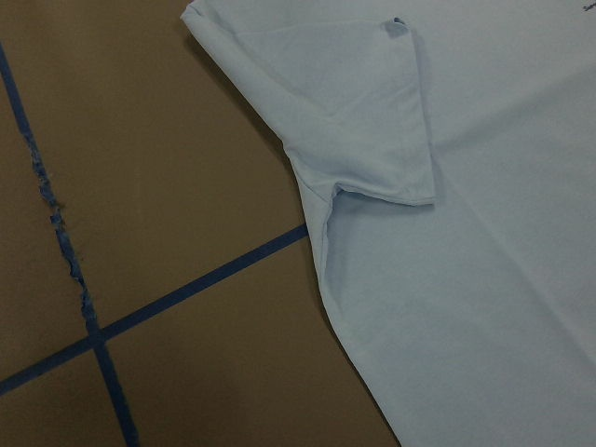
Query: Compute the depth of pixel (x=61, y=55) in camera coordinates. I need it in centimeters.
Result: ~41.7 centimeters
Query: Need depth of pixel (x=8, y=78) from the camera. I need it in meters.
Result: ~0.414 meters
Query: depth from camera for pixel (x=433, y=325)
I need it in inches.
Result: ~12.1 inches
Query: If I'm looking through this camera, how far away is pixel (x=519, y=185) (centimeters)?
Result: ~33.6 centimeters
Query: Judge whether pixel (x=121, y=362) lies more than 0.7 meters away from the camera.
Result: no
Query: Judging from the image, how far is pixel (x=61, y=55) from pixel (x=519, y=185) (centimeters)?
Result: ~42.9 centimeters
